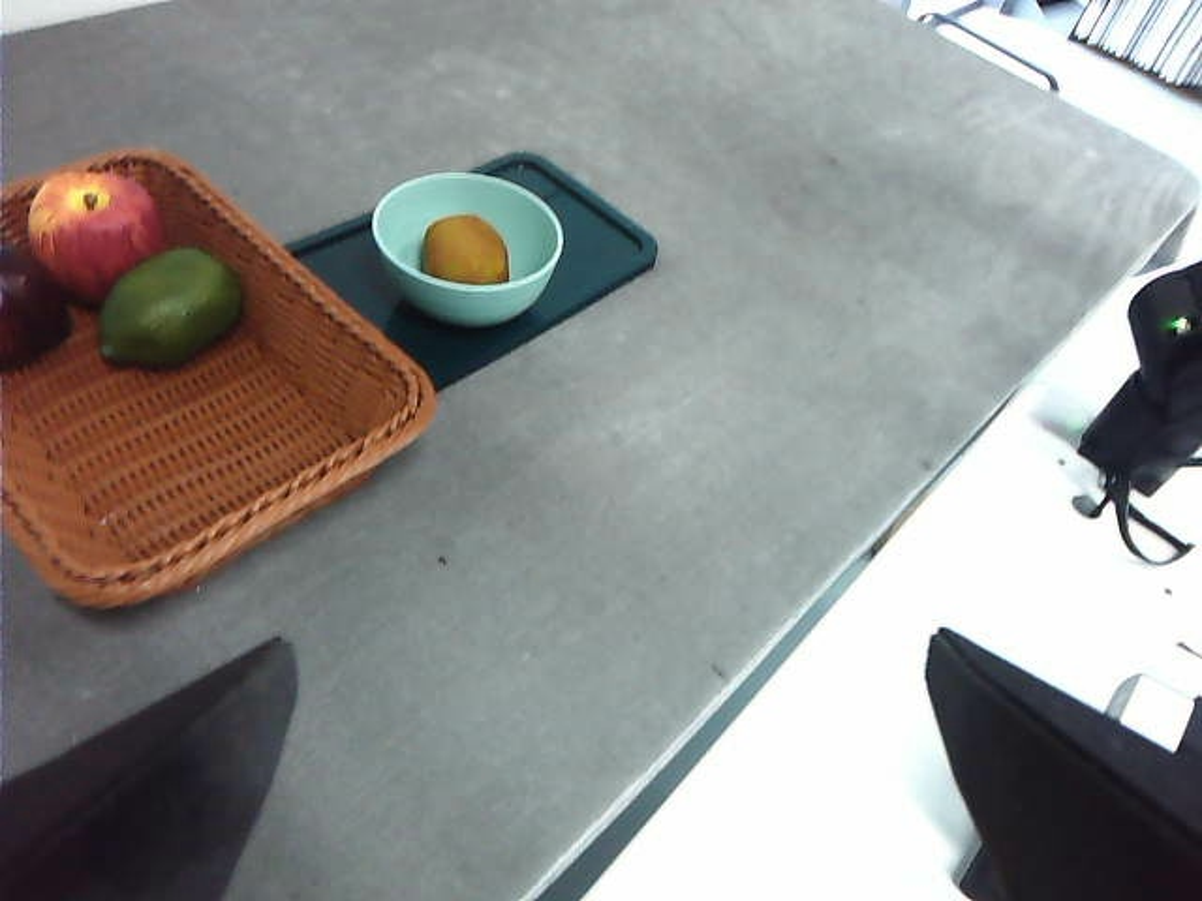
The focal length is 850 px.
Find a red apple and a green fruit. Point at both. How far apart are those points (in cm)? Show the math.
Red apple: pixel (94, 220), depth: about 47.1 cm
Green fruit: pixel (177, 301), depth: about 47.0 cm
Gap in the image plane: about 6.4 cm
Depth gap = 47.1 - 47.0 = 0.1 cm
Distance = sqrt(gap in the image plane^2 + depth gap^2) = sqrt(6.4^2 + 0.1^2) = 6.4 cm
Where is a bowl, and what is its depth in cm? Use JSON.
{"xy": [528, 224], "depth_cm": 59.0}
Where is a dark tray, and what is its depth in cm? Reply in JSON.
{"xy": [611, 248], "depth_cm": 65.6}
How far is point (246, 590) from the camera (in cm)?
42.9
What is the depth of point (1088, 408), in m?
0.625
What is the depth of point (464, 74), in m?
0.789
